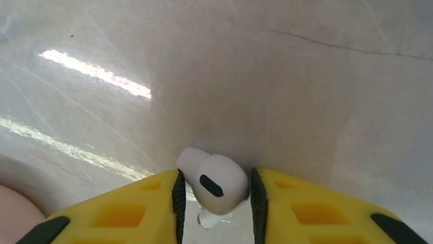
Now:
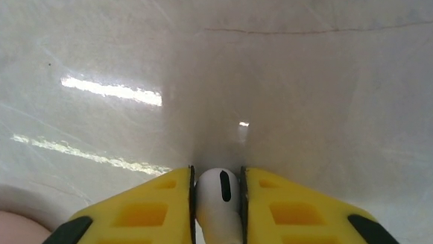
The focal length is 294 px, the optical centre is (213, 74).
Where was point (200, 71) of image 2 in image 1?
[253, 70]
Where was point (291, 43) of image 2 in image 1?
[351, 59]
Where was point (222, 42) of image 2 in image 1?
[283, 46]
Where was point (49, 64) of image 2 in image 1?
[90, 36]
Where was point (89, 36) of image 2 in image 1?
[145, 14]
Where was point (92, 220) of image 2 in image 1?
on the gripper
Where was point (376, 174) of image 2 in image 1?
[395, 198]
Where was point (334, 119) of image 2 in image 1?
[371, 139]
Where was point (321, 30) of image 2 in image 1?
[384, 52]
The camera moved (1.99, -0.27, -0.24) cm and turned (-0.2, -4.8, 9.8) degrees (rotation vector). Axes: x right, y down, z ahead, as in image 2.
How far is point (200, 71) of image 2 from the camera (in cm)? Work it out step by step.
Same point in image 1: (253, 70)
Lens distortion: small
Without the rotation = (253, 70) rotated by (0.2, 4.8, -9.8) degrees = (277, 60)
Shift in x = 277 - 200 = 77 px
Pixels from centre = 277 - 213 = 64 px
Depth = (focal length * move right - pixels from centre * move ahead) / shift = (294 * 1.99 - 64 * (-0.24)) / 77 = (585.06 - (-15.36)) / 77 = 600.42 / 77 = 7.8 cm
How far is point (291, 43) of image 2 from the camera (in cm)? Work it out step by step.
Same point in image 1: (351, 59)
Lens distortion: small
Without the rotation = (351, 59) rotated by (0.2, 4.8, -9.8) degrees = (377, 31)
Shift in x = 377 - 291 = 86 px
Pixels from centre = 377 - 213 = 164 px
Depth = (focal length * move right - pixels from centre * move ahead) / shift = (294 * 1.99 - 164 * (-0.24)) / 86 = (585.06 - (-39.36)) / 86 = 624.42 / 86 = 7.3 cm
